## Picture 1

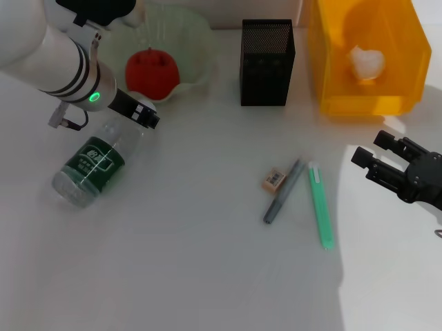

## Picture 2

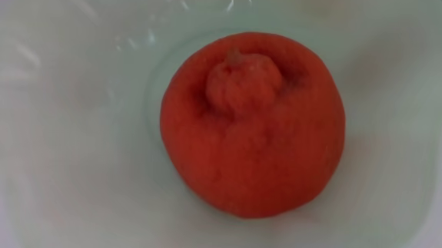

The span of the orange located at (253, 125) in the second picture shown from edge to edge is 0.08 meters.
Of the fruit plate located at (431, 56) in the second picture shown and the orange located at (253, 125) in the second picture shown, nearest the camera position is the orange.
